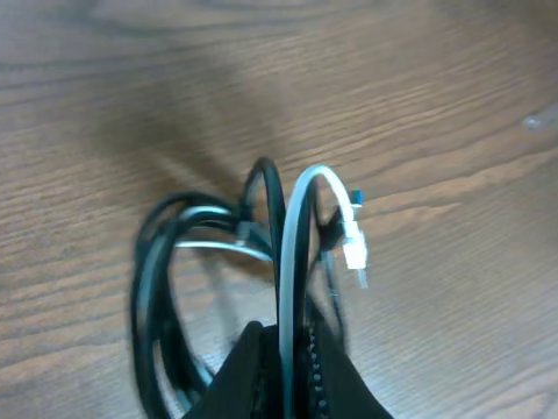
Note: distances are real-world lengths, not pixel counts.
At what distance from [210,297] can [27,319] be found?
0.12m

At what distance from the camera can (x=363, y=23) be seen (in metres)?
0.34

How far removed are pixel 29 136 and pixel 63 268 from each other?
0.10m

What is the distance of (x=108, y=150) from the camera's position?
0.934 ft

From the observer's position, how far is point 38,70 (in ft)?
0.93

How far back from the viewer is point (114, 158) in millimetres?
285

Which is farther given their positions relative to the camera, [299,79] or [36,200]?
[299,79]

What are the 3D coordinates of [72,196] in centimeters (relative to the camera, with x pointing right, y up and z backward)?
(-14.9, 1.0, -27.6)

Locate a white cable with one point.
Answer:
[287, 258]

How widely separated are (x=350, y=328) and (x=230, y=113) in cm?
19.7

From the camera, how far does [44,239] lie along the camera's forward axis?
0.27 m

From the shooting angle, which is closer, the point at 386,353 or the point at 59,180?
the point at 59,180

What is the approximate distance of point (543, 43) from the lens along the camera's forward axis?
371 millimetres

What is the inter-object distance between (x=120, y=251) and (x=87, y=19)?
7.18 inches

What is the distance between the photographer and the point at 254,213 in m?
0.29

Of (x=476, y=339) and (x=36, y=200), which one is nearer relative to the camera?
(x=36, y=200)

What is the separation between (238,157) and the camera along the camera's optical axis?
0.30m

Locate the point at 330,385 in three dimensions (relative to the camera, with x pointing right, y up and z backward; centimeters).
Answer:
(0.9, -2.9, -6.2)
